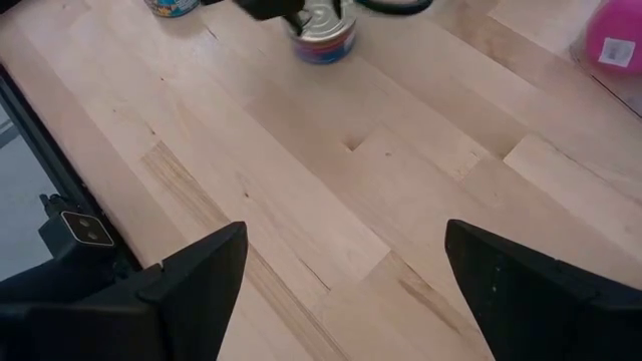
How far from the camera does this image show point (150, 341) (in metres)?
0.056

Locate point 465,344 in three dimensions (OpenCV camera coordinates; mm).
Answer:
(123, 138, 270)

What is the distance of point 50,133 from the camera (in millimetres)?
411

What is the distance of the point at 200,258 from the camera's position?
0.077 metres

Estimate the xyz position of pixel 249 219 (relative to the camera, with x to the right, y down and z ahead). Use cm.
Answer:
(-7.2, 4.0, 33.3)

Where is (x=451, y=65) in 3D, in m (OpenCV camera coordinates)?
(0.149, -0.129, 0.363)

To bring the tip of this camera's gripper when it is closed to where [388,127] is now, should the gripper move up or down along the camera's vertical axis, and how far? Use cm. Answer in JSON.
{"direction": "up", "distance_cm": 7.4}

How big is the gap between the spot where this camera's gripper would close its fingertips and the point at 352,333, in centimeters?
21.1

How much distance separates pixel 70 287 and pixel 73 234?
0.178 feet

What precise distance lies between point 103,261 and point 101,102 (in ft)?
0.697

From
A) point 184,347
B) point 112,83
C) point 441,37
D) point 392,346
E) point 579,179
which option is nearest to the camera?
point 184,347

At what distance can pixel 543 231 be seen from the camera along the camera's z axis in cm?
29.2

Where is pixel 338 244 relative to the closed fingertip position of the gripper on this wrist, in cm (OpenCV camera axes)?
(0.8, 4.3, 20.3)

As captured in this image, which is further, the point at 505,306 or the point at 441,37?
the point at 441,37

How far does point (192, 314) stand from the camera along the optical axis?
0.231 ft

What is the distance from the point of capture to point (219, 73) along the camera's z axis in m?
0.403

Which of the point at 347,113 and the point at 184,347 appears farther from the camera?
the point at 347,113

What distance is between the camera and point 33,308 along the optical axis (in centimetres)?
3.6

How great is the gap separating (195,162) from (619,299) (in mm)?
364

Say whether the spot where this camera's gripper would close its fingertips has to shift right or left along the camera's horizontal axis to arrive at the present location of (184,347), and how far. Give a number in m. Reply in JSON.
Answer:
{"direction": "left", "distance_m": 0.039}

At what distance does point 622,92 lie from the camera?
325 millimetres

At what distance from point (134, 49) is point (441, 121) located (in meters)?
0.408

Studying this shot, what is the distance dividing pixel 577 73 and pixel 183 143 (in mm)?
437

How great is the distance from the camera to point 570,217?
11.55 inches

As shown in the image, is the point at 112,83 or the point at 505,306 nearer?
the point at 505,306

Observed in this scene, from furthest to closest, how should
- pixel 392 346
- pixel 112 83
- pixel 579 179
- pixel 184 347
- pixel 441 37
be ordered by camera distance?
pixel 112 83, pixel 441 37, pixel 579 179, pixel 392 346, pixel 184 347

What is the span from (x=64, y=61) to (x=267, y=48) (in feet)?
0.958
